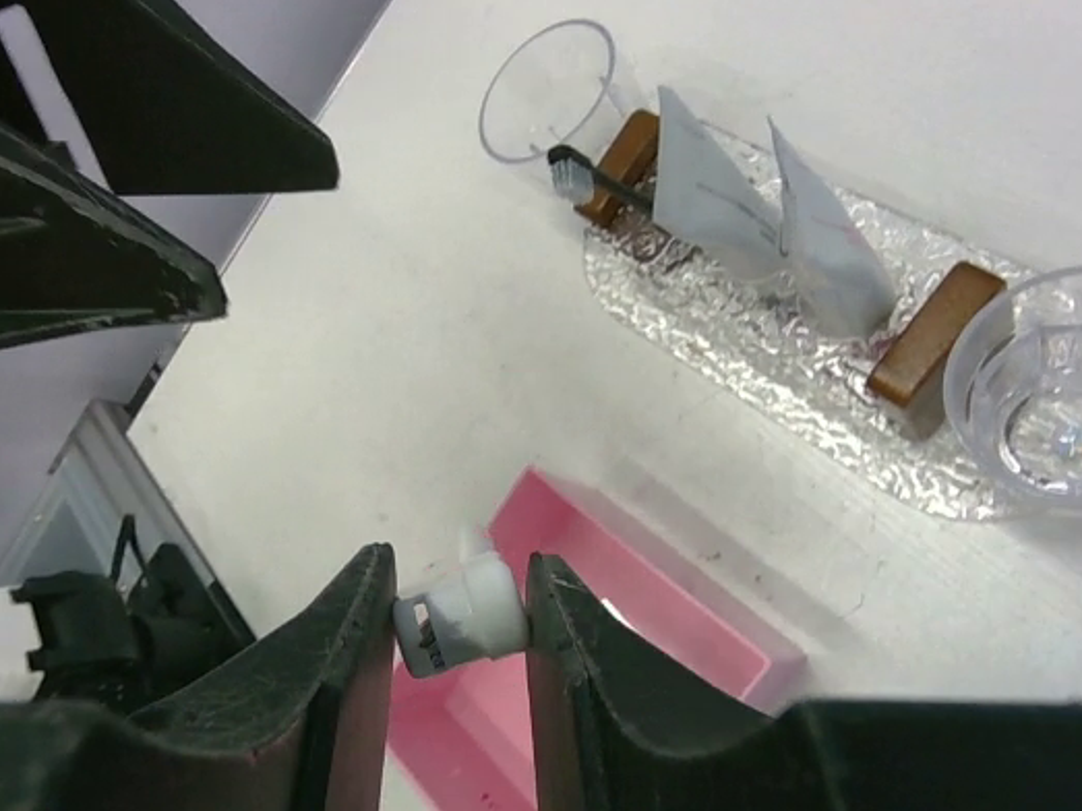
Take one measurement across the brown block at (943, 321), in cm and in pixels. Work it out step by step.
True span ≈ 6.4 cm
Endpoints: (895, 419), (972, 266)
Apparent span = sqrt((972 - 895)^2 + (419 - 266)^2) = 171 px
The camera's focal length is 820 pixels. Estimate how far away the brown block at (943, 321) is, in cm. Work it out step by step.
Depth = focal length * true span / apparent span = 820 * 6.4 / 171 = 30.7 cm
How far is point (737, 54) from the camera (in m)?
0.466
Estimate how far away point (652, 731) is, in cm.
7.0
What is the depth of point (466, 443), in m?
0.524
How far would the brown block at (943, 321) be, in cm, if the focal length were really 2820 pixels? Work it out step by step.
Depth = focal length * true span / apparent span = 2820 * 6.4 / 171 = 105.5 cm
